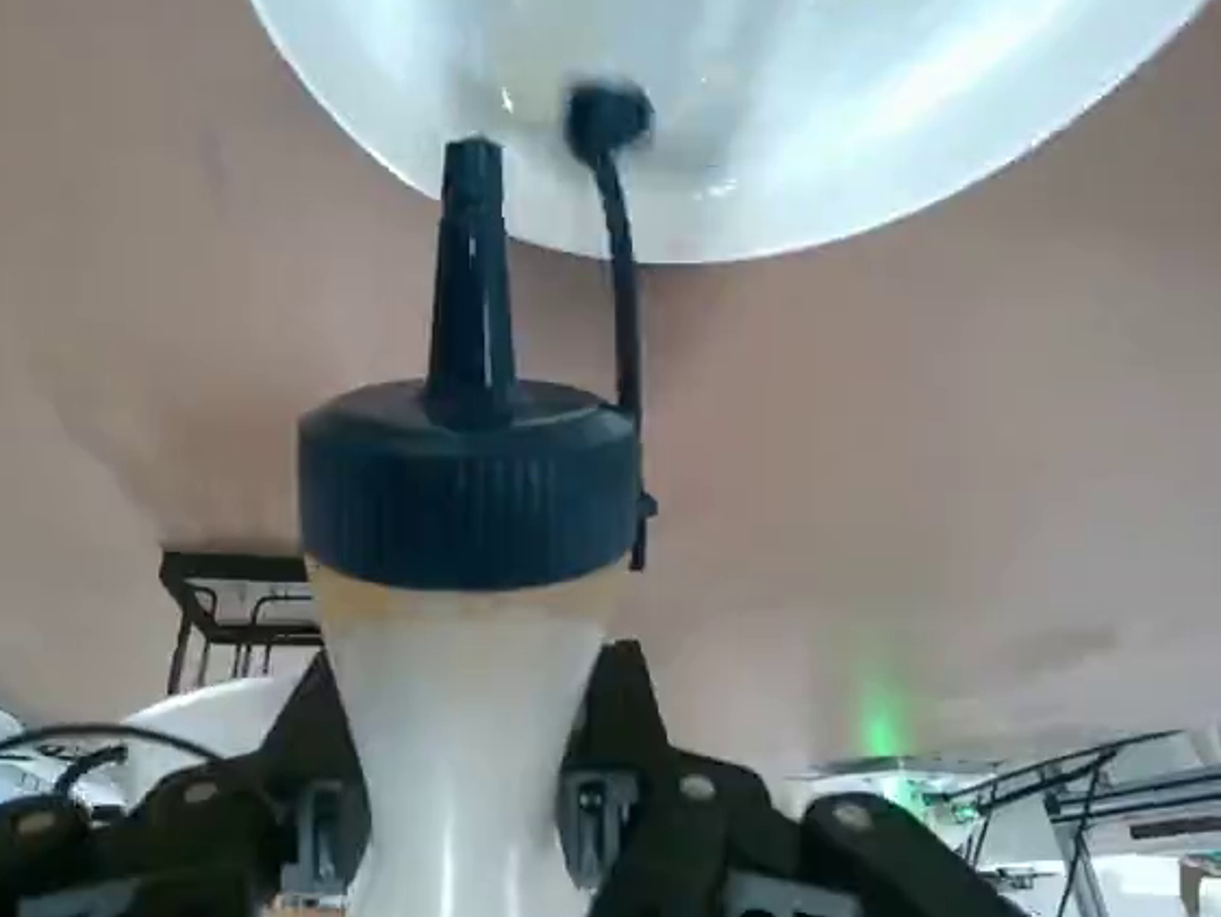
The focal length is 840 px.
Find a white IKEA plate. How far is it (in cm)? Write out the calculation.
Position in the image: (848, 51)
Opposite edges: (300, 74), (1126, 74)
Size in pixels = 1126 − 300 = 826 px
True size ≈ 16.8 cm
Depth = focal length × true size ÷ size in pixels = 840 × 16.8 ÷ 826 = 17.1 cm
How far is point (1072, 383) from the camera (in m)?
0.310
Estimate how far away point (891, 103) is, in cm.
19.2
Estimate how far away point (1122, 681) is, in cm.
68.6
